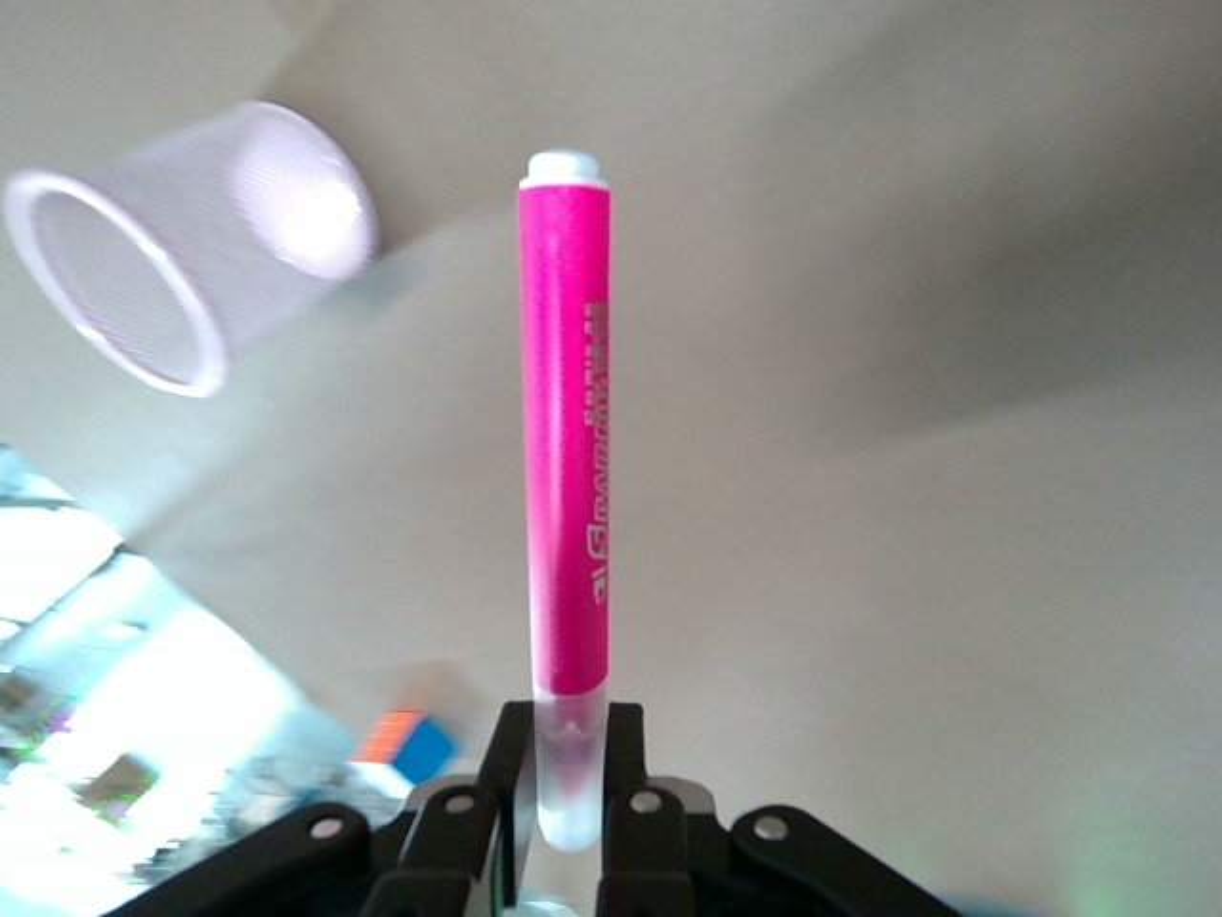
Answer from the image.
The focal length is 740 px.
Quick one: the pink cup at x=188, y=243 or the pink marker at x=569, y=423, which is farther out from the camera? The pink cup
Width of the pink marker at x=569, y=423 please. 14 mm
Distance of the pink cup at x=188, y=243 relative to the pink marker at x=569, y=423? 210 mm
